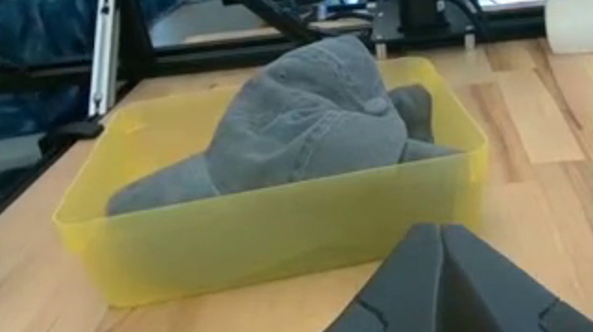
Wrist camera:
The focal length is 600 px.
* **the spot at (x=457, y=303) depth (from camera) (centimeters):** 8
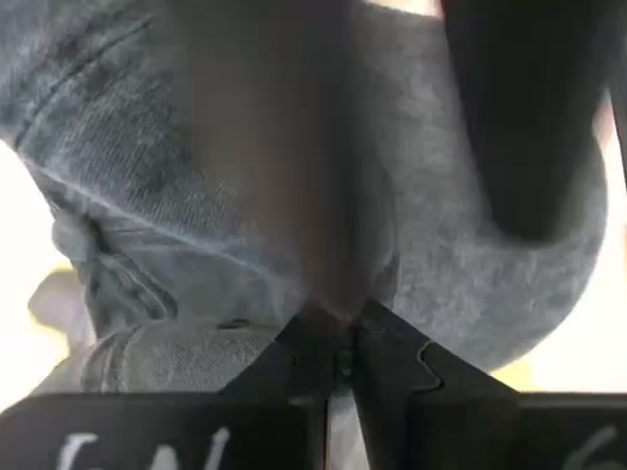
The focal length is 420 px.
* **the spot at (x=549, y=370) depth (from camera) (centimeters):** 28
